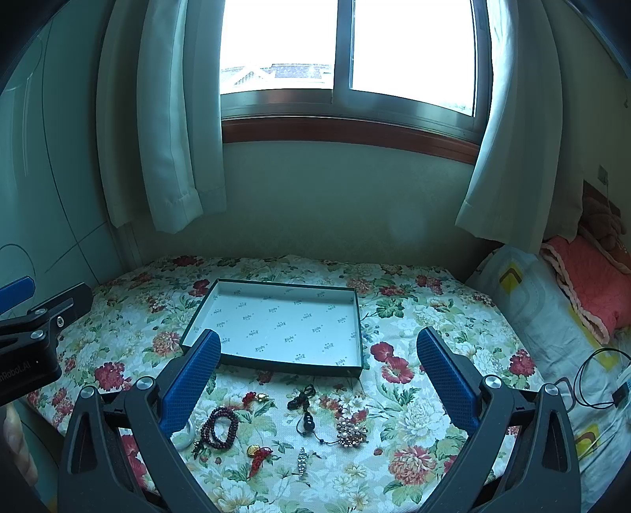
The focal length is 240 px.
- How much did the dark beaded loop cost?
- The photo doesn't show its price, so I can't tell.
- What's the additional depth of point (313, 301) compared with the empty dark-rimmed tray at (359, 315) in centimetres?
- Approx. 8.1 cm
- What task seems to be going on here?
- It looks like grippers are about to pick up small jewellery-like items, perhaps to put them in the empty tray.
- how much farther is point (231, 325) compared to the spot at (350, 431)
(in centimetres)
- Approx. 17.9 cm
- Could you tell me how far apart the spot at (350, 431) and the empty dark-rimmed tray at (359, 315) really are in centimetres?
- Approx. 22.7 cm
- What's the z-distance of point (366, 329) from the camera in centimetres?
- Approx. 47.5 cm
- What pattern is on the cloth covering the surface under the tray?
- Flowers and leaves
